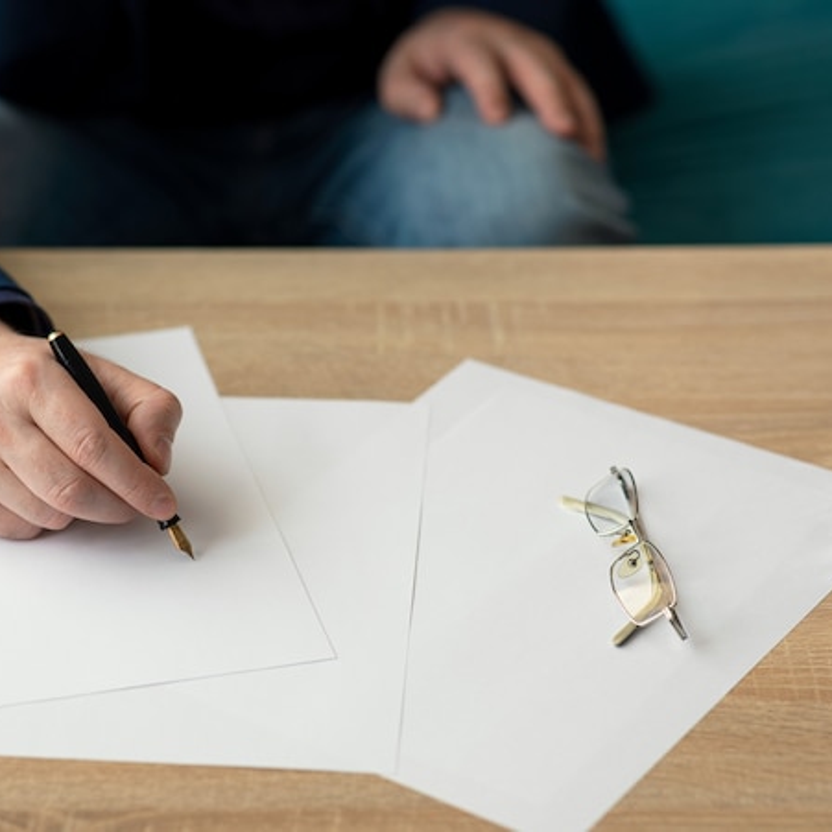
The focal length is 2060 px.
Depth estimate for the fountain pen, please. I need it in cm.
96.1 cm
What is the distance between the camera and the eyeglasses? I need it in cm.
93.8 cm
